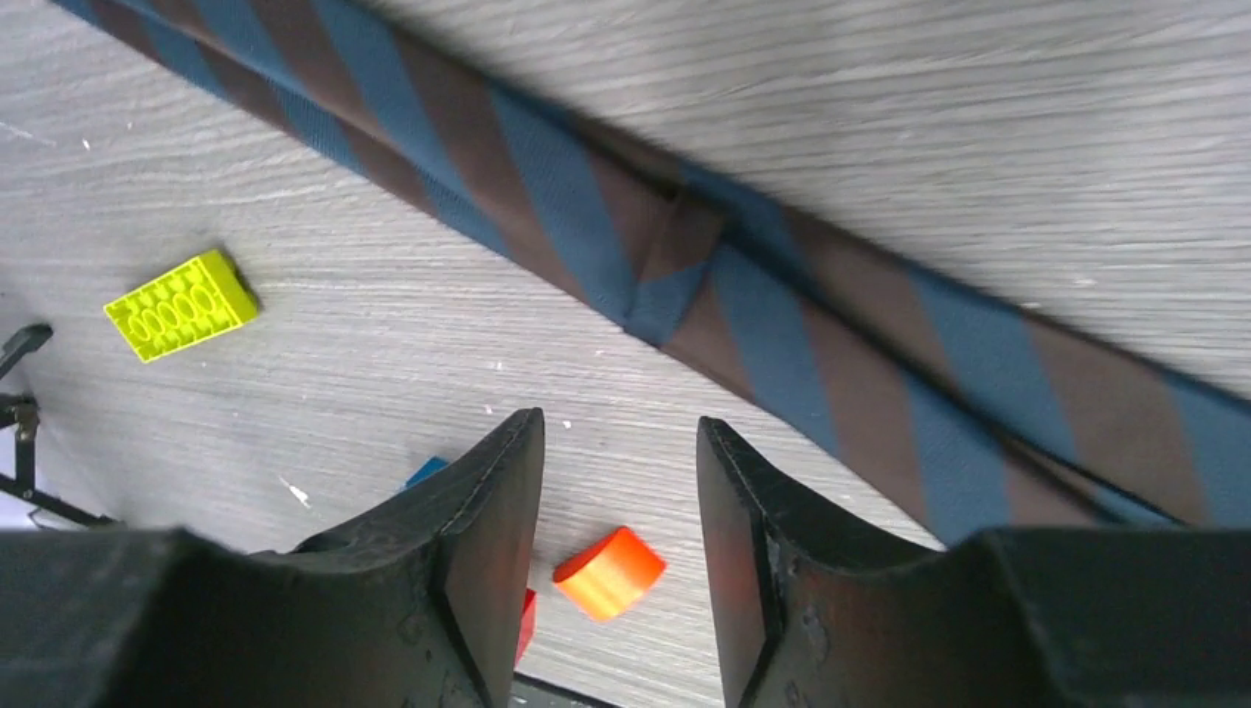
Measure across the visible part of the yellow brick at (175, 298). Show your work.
Real size ~ 3.3 cm
Edge pixels: (162, 274), (199, 342)
Size in pixels = sqrt((199 - 162)**2 + (342 - 274)**2) = 77 px
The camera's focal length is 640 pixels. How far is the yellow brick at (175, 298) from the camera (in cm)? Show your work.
Depth = focal length * real size / size in pixels = 640 * 3.3 / 77 = 27.4 cm
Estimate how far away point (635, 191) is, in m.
0.17
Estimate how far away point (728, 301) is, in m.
0.17
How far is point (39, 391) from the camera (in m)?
0.42
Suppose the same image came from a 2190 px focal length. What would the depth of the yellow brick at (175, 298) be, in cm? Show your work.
Depth = focal length * real size / size in pixels = 2190 * 3.3 / 77 = 93.9 cm
